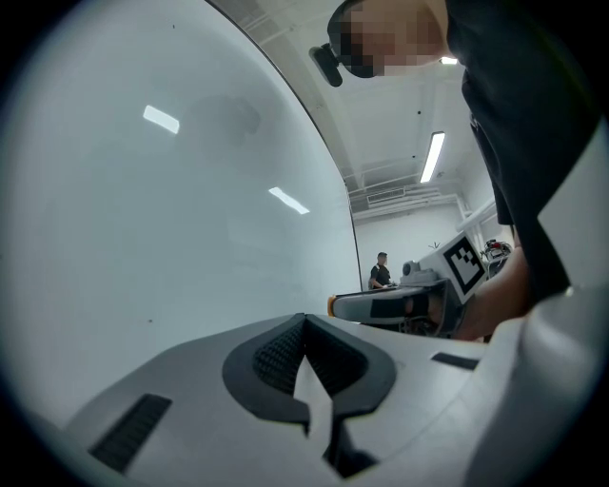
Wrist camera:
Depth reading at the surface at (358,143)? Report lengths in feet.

Estimated at 7.7 ft.

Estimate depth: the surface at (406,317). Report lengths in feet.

The surface at (406,317) sits about 0.4 ft away.

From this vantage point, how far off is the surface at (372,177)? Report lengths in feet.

10.8 ft or so.

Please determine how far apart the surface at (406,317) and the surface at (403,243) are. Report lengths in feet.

~13.5 ft

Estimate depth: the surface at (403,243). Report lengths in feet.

11.1 ft or so.

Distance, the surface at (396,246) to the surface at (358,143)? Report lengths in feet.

The distance is about 8.9 ft.

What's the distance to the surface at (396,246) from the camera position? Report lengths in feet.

Estimated at 11.3 ft.

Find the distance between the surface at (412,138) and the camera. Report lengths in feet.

Approximately 6.7 ft.

